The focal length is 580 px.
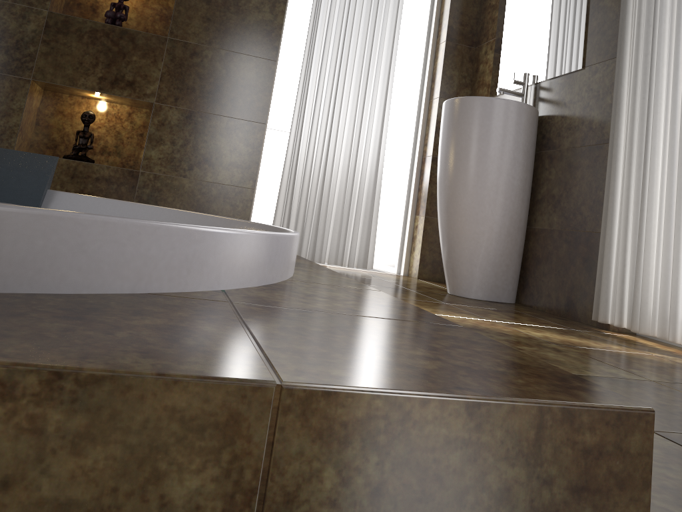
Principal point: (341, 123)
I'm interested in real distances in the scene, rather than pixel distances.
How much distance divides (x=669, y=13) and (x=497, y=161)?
88 centimetres

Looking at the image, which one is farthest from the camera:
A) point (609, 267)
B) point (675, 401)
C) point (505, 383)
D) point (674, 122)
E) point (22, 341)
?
point (609, 267)

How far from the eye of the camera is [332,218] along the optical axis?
3164 millimetres

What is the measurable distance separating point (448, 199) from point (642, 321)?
934mm

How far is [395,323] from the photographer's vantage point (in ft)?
2.47

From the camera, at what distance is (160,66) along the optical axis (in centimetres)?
301

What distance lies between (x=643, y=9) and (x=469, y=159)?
92cm

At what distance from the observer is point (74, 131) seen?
3120 mm

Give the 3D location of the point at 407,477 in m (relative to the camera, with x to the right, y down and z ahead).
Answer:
(0.05, 0.26, 0.43)

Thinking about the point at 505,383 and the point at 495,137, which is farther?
the point at 495,137

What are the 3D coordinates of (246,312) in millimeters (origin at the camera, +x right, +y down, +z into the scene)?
(-111, 220, 671)

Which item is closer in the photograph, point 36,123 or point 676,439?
point 676,439

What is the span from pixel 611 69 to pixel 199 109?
1987mm

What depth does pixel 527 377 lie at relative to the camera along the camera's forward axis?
546 mm

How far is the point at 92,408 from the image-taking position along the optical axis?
374 millimetres

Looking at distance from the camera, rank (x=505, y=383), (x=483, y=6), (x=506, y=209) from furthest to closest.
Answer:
(x=483, y=6) → (x=506, y=209) → (x=505, y=383)

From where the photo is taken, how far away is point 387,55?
3345 mm

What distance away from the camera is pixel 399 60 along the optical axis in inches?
157

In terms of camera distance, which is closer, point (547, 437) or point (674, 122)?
point (547, 437)

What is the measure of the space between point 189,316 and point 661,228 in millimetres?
1843

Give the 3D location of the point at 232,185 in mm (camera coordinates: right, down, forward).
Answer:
(-572, 325, 3045)

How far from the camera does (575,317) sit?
90.6 inches

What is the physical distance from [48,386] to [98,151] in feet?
9.83
